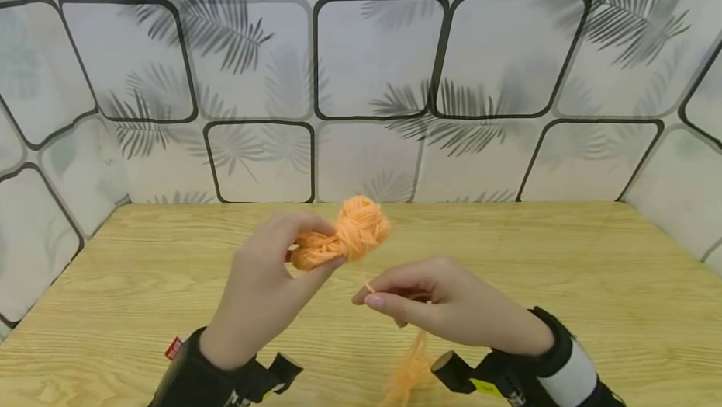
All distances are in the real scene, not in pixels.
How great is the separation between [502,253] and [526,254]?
3.7 cm

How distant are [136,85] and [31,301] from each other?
1.272 ft

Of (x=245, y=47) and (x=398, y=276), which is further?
(x=245, y=47)

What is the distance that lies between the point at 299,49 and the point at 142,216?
445 mm

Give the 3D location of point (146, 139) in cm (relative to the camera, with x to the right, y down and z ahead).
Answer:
(-37.2, -12.4, 60.4)

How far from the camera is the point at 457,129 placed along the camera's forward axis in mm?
668

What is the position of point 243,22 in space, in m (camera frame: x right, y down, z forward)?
(-0.171, -0.293, 0.526)

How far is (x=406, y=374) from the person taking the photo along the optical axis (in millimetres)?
381

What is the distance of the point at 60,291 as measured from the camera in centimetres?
49.5

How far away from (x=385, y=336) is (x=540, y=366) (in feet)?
0.813

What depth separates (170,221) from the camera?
0.655 m

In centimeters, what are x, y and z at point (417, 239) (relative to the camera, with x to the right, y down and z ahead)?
(9.5, 6.9, 65.7)

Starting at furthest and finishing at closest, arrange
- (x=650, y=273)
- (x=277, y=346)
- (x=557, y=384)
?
(x=650, y=273) → (x=277, y=346) → (x=557, y=384)

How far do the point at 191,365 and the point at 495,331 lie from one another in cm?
21.0

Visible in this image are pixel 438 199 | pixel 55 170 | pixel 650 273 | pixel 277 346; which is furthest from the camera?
pixel 438 199

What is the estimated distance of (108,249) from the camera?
1.905 ft

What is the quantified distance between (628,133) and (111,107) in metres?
0.868

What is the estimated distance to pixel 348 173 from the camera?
2.311ft

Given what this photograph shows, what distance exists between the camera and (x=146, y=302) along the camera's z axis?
49.6 cm

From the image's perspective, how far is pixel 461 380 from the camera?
0.307 m

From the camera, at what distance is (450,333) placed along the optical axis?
27.2cm

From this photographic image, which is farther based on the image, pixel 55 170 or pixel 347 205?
pixel 55 170
